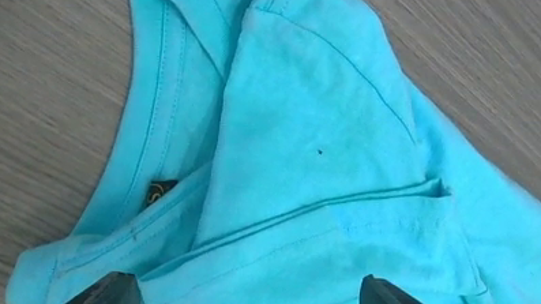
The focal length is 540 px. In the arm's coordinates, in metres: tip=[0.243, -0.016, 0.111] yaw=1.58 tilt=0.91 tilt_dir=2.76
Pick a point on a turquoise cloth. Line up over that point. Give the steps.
Turquoise cloth: at (320, 172)
Spot straight below the gripper: (161, 255)
Error right in the image ~ 0.076 m
Error up in the image ~ 0.035 m
Image right, in the arm's axes = (cos(yaw), sin(yaw)) = (cos(1.58), sin(1.58)) = (-0.009, 1.000)
Image up, in the arm's axes = (-sin(yaw), cos(yaw)) = (-1.000, -0.009)
Move = error right * image right + error up * image up = 0.076 * (-0.009, 1.000) + 0.035 * (-1.000, -0.009) = (-0.036, 0.076) m
Target = tip + move = (0.243, -0.016) + (-0.036, 0.076) = (0.207, 0.060) m
Distance to move = sqrt((-0.036)**2 + 0.076**2) = 0.084 m
Already lined up (within 0.02 m)? 0.084 >= 0.02, so no
